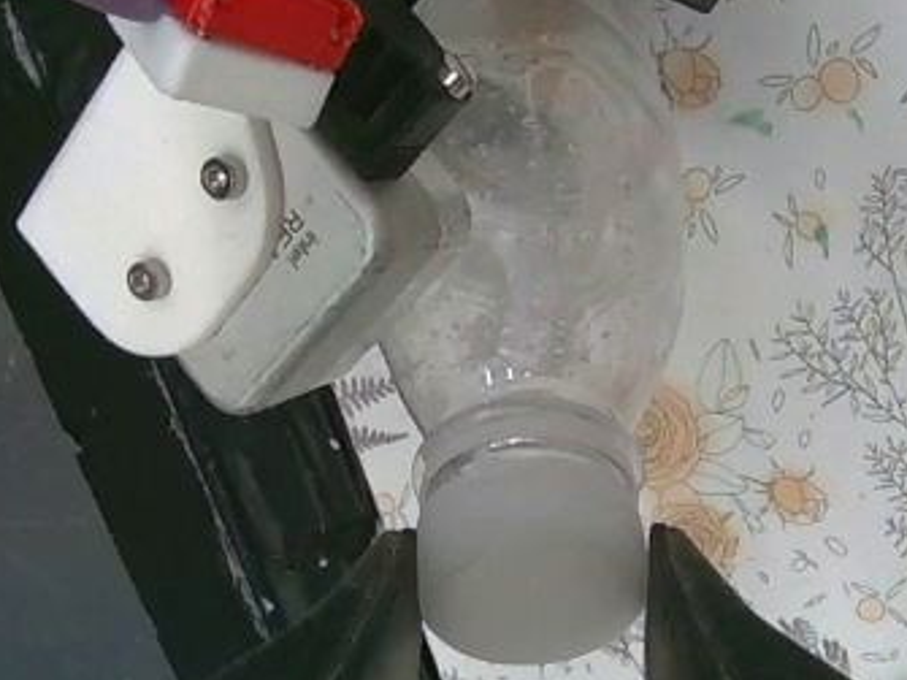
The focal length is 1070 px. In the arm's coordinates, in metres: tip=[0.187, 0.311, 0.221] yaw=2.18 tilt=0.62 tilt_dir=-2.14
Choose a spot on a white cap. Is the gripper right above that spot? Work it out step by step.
White cap: pixel (532, 532)
Going straight down, the gripper lands at: (538, 552)
Gap right in the image ~ 0.002 m
Gap up in the image ~ 0.007 m
Image right, in the arm's axes = (cos(yaw), sin(yaw)) = (cos(2.18), sin(2.18)) = (-0.572, 0.820)
Image up, in the arm's axes = (-sin(yaw), cos(yaw)) = (-0.820, -0.572)
Move = gap right * image right + gap up * image up = 0.002 * (-0.572, 0.820) + 0.007 * (-0.820, -0.572) = (-0.007, -0.002) m
Goal = tip + move = (0.187, 0.311) + (-0.007, -0.002) = (0.180, 0.309) m
Distance to move = sqrt((-0.007)**2 + (-0.002)**2) = 0.007 m
Lined up (within 0.02 m)? 0.007 < 0.02, so yes
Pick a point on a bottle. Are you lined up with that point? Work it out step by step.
Bottle: pixel (526, 361)
Going straight down, the gripper lands at: (538, 552)
Gap right in the image ~ -0.011 m
Gap up in the image ~ 0.020 m
Image right, in the arm's axes = (cos(yaw), sin(yaw)) = (cos(2.18), sin(2.18)) = (-0.572, 0.820)
Image up, in the arm's axes = (-sin(yaw), cos(yaw)) = (-0.820, -0.572)
Move = gap right * image right + gap up * image up = -0.011 * (-0.572, 0.820) + 0.020 * (-0.820, -0.572) = (-0.010, -0.020) m
Goal = tip + move = (0.187, 0.311) + (-0.010, -0.020) = (0.177, 0.291) m
Distance to move = sqrt((-0.010)**2 + (-0.020)**2) = 0.022 m
Lined up (within 0.02 m)? 0.022 >= 0.02, so no
